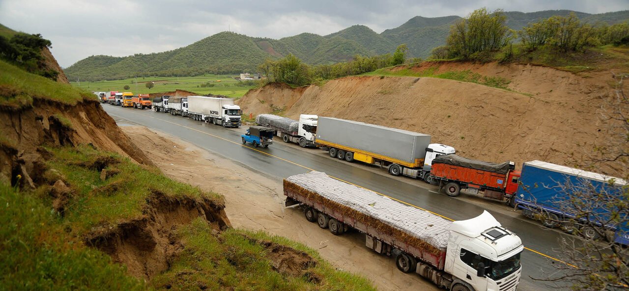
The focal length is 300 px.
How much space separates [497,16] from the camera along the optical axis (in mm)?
35344

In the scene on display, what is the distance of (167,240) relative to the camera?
711 centimetres

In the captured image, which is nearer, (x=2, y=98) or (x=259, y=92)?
(x=2, y=98)

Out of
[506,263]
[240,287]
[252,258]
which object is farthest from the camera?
[506,263]

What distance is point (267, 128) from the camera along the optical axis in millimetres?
29406

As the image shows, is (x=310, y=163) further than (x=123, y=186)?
Yes

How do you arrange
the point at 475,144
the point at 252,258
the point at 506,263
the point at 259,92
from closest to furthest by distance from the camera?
the point at 252,258, the point at 506,263, the point at 475,144, the point at 259,92

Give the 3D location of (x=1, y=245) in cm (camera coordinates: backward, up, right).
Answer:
(-386, -130, -407)

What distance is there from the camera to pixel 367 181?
21219 millimetres

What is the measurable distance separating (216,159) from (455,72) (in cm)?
3043

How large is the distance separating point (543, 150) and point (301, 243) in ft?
73.4

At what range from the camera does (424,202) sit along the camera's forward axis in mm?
17703

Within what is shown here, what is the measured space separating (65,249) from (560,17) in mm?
41609

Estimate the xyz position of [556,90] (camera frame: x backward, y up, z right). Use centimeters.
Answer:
(-2766, 512, 2256)

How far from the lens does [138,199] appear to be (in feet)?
24.1

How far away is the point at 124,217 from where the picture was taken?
6.34m

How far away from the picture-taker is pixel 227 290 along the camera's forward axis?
5.80 m

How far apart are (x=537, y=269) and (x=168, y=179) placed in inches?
558

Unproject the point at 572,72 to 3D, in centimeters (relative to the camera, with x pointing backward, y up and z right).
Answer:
(-2770, 678, 2412)

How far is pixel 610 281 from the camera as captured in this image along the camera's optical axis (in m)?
4.62

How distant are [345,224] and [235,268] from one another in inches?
281

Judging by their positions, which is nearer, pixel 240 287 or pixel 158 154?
pixel 240 287

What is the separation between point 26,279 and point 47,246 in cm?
72
